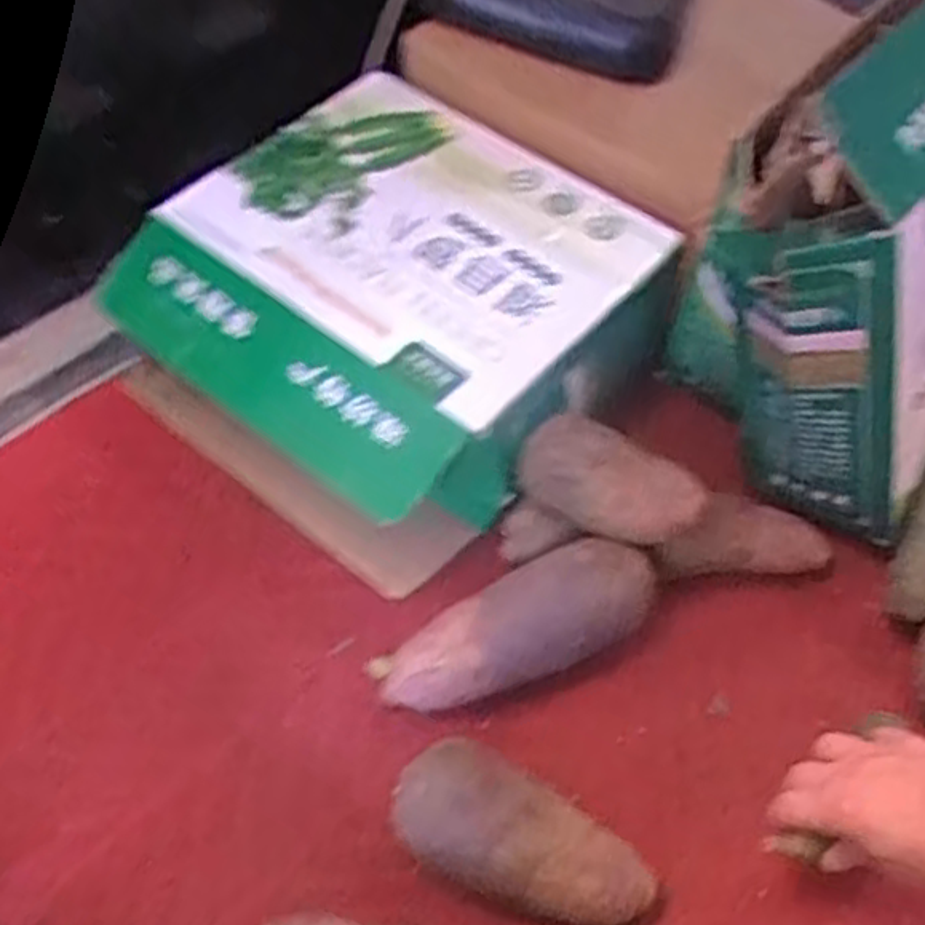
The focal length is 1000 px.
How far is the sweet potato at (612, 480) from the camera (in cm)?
72.6
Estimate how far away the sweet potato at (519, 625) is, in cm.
72.6
